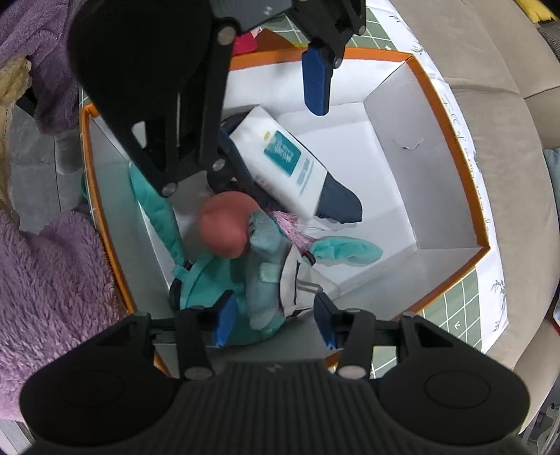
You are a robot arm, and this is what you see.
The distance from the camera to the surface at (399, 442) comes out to 3.3 cm.
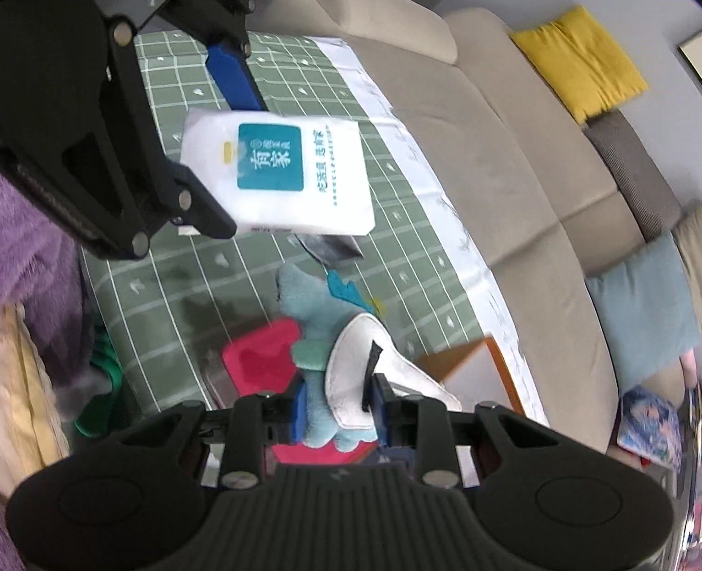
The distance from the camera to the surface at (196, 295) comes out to 33.0 cm.
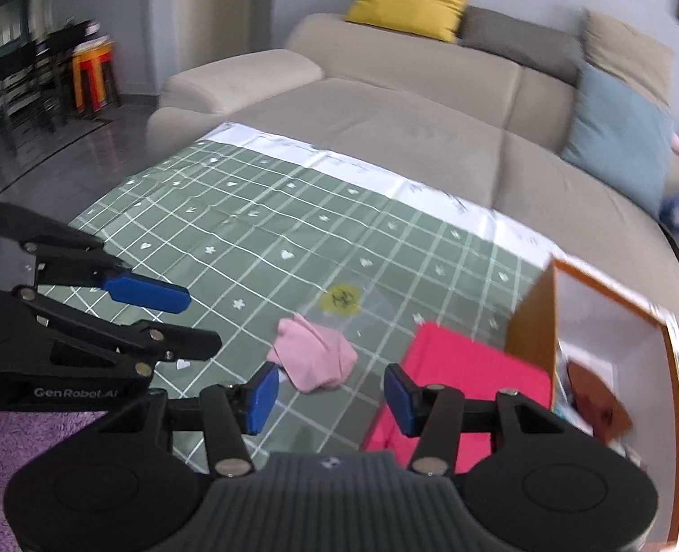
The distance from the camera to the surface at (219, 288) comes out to 38.2 cm.
